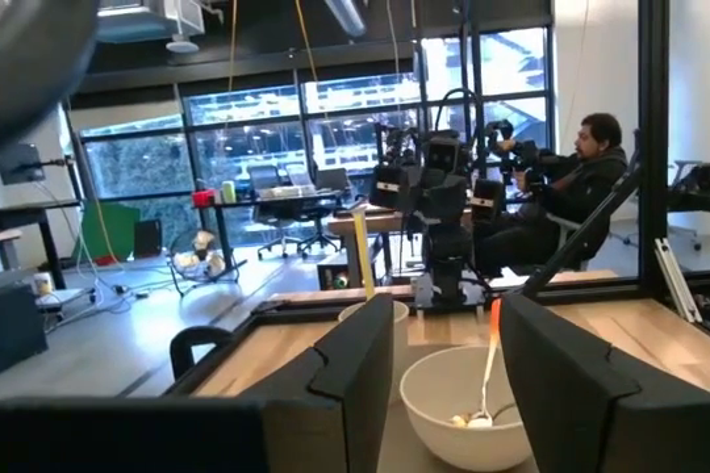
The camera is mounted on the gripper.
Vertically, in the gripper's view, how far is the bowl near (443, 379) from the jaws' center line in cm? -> Estimate: 25 cm down.
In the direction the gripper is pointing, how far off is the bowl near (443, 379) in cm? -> Roughly 29 cm ahead of the tips.
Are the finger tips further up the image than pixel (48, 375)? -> Yes.
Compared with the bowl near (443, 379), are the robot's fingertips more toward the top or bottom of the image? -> The robot's fingertips are nearer the top of the image than the bowl near (443, 379).
